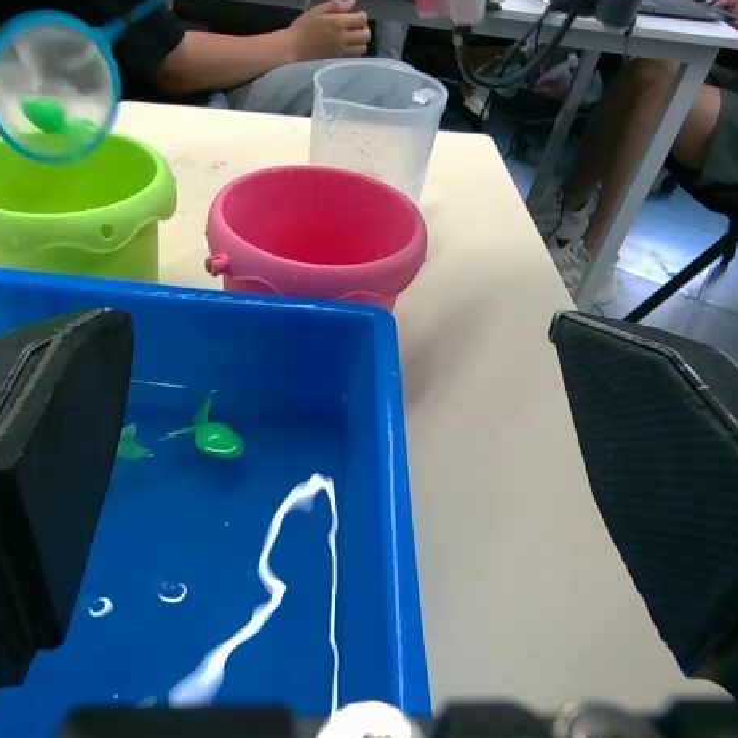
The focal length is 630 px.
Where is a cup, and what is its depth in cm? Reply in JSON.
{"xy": [393, 136], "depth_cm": 42.8}
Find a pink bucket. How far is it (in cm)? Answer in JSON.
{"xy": [315, 232], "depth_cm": 36.8}
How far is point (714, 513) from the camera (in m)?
0.064
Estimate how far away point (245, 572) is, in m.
0.245
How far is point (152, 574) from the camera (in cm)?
24.2
